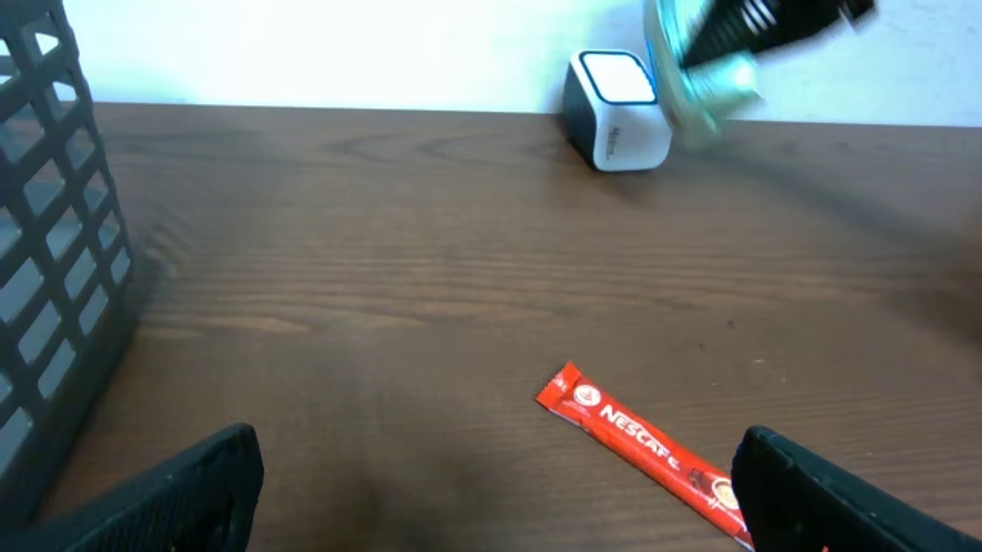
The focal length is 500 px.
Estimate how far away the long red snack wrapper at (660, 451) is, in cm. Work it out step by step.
Physical span: about 2.2 cm
Endpoints: (646, 471), (670, 438)
Span in pixels = sqrt((670 - 646)^2 + (471 - 438)^2) = 41 px
Distance = focal length * physical span / span in pixels = 500 * 2.2 / 41 = 26.8 cm
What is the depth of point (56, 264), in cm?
20.4
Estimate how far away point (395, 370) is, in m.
0.29
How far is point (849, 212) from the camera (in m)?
0.50
